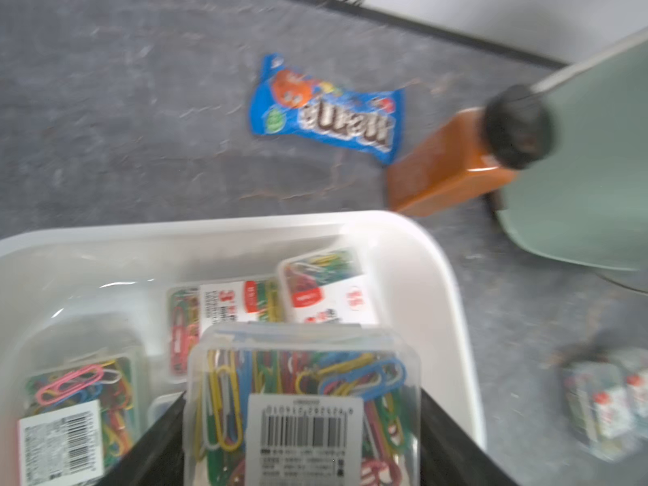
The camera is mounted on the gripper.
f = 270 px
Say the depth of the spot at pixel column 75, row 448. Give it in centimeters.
approximately 11.6 cm

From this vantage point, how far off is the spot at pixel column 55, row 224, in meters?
approximately 0.149 m

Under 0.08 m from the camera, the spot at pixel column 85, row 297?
no

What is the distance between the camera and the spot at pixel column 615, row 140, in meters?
approximately 0.204 m

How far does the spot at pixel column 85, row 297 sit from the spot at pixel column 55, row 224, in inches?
approximately 1.9 in

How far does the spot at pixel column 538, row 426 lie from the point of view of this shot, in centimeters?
approximately 26.6 cm

